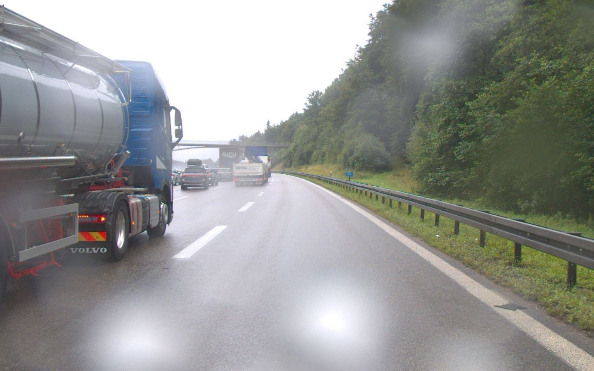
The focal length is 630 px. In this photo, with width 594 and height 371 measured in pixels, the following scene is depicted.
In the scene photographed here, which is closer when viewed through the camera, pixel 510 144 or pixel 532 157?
pixel 532 157

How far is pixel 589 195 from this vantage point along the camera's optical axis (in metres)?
20.6

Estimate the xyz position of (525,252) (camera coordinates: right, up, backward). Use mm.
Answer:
(4127, -1160, -11192)

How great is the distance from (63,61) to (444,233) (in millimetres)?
8341

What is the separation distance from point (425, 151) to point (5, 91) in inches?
1215

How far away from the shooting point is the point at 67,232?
368 inches

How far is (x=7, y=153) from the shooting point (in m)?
7.23

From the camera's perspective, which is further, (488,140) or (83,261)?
(488,140)

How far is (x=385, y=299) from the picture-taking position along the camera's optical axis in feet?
24.3

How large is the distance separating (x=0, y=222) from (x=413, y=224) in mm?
11625

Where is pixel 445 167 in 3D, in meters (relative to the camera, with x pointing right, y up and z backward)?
(8.17, 0.95, -34.13)

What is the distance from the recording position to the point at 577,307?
6655 millimetres

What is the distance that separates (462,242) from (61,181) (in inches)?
296

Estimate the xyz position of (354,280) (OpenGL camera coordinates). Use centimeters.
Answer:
(80, -125, -870)

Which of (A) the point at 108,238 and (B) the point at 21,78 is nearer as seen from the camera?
(B) the point at 21,78

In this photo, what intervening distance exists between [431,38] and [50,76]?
5775 cm

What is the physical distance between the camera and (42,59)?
8.66 m

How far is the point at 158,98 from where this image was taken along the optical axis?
44.6 ft

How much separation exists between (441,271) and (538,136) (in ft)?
45.6

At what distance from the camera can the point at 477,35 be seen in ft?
103

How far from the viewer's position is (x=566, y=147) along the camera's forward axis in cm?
2056

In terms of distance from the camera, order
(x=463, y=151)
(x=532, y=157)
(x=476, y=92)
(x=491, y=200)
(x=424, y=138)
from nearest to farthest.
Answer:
1. (x=532, y=157)
2. (x=463, y=151)
3. (x=491, y=200)
4. (x=476, y=92)
5. (x=424, y=138)

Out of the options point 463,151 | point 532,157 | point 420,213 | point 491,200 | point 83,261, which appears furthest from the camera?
point 491,200
